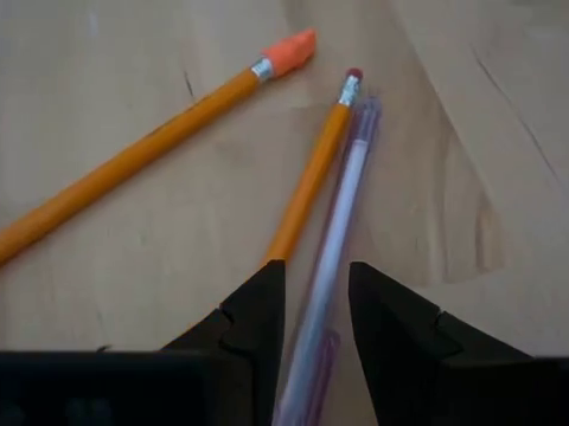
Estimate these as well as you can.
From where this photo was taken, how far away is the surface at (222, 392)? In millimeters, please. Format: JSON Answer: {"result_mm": 37}
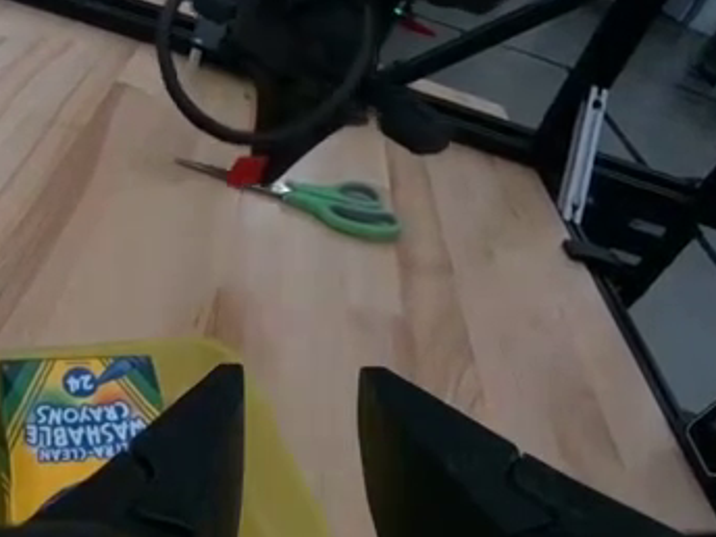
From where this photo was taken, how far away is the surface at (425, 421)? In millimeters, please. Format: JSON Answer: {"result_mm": 86}
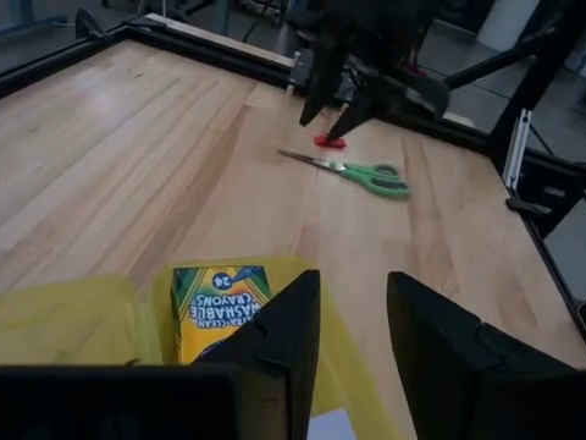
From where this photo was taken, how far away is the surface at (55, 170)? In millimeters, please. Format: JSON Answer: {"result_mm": 414}
